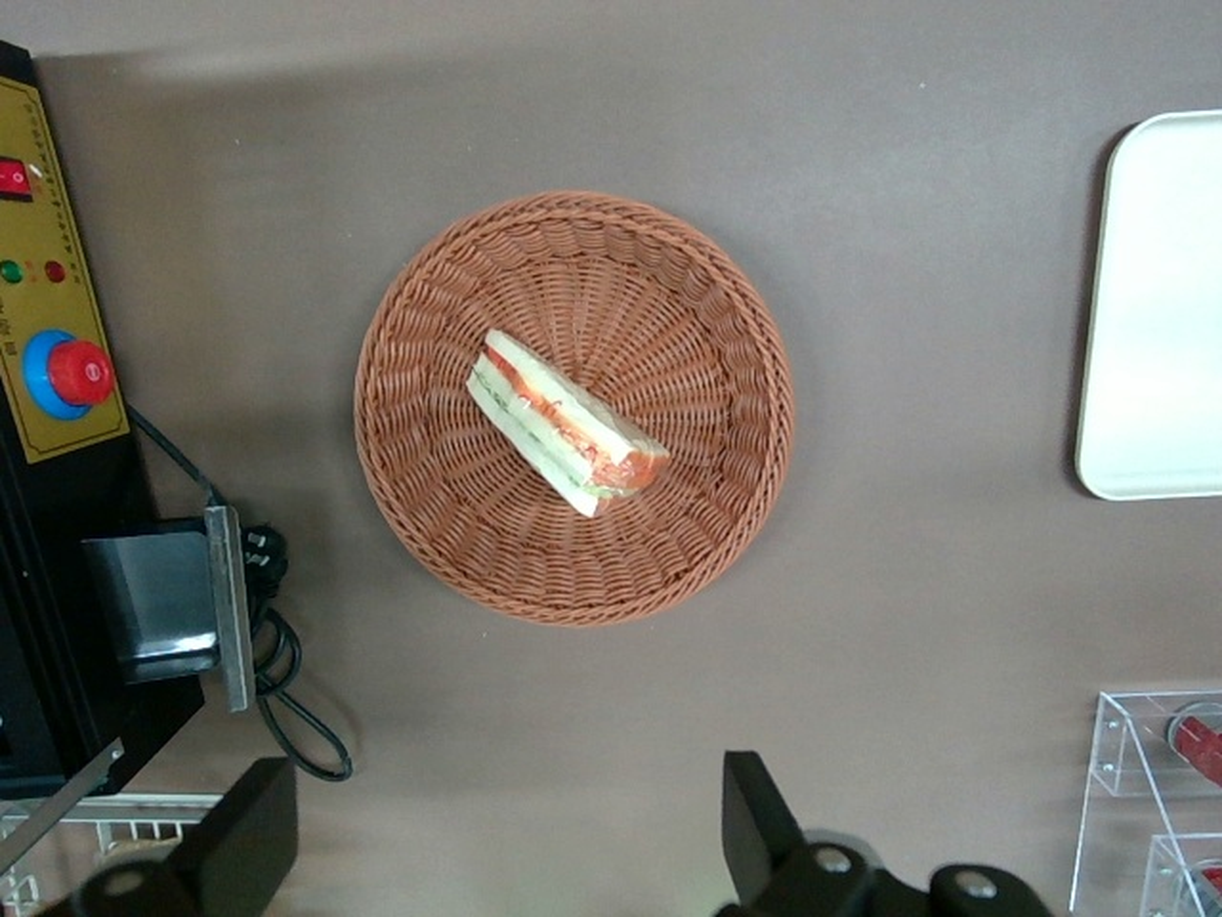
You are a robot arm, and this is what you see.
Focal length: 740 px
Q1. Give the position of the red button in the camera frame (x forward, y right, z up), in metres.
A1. (0.465, -0.353, 0.065)

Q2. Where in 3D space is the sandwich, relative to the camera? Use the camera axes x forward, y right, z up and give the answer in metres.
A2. (0.446, -0.032, 0.025)

